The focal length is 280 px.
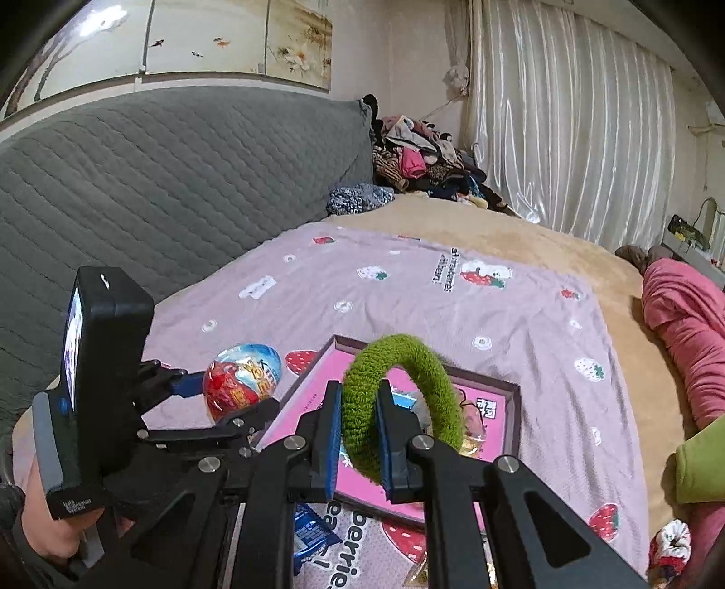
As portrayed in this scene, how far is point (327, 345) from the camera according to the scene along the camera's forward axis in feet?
1.414

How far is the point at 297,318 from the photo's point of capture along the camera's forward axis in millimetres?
520

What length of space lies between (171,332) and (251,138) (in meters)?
0.690

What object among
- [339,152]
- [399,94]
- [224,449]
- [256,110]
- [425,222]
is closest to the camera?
[224,449]

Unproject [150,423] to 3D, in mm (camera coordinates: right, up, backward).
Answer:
(-311, -158, -301)

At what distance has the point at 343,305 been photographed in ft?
1.801

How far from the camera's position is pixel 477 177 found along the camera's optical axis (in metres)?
1.747

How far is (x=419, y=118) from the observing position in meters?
1.986

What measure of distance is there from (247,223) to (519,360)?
844mm

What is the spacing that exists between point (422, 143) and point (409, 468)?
1951 millimetres

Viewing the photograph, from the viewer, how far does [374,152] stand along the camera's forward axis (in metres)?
1.549

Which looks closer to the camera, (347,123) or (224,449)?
(224,449)

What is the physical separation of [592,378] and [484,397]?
0.806ft

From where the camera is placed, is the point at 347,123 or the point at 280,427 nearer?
the point at 280,427

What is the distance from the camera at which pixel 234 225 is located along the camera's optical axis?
768 mm

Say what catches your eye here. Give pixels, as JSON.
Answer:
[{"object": "fuzzy green ring", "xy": [403, 398]}]

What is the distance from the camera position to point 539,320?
0.505 metres

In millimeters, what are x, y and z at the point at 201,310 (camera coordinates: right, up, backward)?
(-338, 14, -526)
